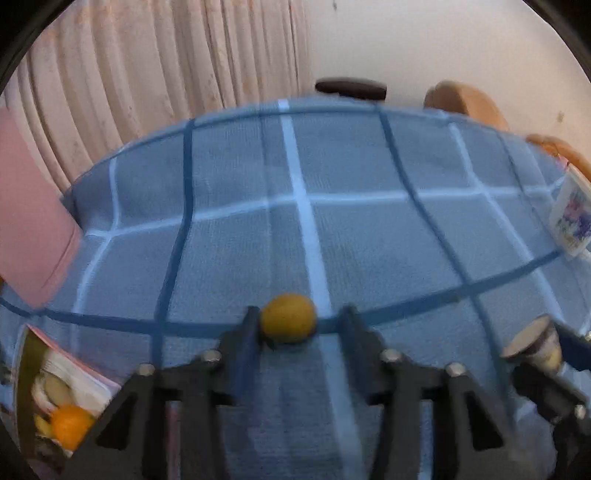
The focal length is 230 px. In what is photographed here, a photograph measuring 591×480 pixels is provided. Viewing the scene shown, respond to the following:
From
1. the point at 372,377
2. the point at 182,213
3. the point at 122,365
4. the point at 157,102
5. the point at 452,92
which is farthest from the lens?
the point at 452,92

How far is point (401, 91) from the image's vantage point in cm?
166.8

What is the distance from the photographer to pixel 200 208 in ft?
0.63

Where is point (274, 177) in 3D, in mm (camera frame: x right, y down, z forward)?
(-21, -70, 196)

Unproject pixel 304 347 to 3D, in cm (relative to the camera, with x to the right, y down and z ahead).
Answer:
(0.4, 5.0, 11.5)

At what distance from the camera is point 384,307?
126mm

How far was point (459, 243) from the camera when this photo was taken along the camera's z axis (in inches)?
5.97

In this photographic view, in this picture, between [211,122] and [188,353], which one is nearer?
[188,353]

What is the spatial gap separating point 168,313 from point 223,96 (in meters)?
1.32

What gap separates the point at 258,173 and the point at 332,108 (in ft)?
0.35

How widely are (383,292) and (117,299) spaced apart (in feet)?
0.64

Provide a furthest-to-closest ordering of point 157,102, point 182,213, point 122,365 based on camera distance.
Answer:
point 157,102, point 182,213, point 122,365

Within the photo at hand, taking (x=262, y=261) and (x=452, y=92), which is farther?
(x=452, y=92)

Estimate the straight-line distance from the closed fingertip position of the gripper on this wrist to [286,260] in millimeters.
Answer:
38

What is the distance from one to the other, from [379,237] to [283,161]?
111mm

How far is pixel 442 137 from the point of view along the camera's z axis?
0.20m

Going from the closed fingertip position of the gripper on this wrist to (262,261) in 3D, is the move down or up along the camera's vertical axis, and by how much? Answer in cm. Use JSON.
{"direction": "up", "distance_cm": 3.0}

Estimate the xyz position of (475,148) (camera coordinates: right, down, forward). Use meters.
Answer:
(0.228, -0.135, 0.200)

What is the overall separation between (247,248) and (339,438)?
0.442 feet

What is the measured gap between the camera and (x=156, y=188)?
0.19m

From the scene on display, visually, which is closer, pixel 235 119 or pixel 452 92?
pixel 235 119

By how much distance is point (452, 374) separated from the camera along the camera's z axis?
59 mm

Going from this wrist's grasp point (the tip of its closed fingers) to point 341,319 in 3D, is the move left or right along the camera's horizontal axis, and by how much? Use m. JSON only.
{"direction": "right", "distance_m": 0.023}

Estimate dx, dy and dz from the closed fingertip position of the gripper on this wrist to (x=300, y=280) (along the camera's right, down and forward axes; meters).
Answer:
(0.002, -0.018, 0.011)

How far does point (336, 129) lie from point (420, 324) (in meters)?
0.19

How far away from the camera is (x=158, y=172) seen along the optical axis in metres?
0.19

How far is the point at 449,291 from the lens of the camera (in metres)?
0.13
